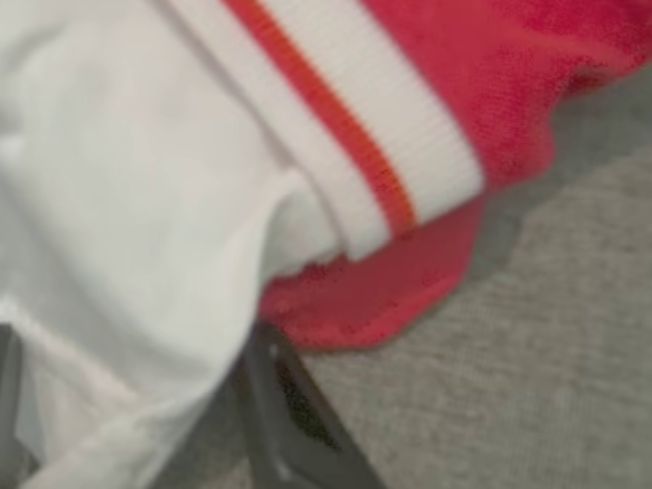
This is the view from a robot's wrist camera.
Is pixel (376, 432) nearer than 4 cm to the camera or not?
no
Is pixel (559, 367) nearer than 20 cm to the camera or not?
yes
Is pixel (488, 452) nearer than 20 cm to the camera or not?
yes
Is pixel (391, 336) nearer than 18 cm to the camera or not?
yes
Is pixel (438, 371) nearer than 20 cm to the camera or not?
yes
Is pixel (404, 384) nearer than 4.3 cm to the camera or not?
no
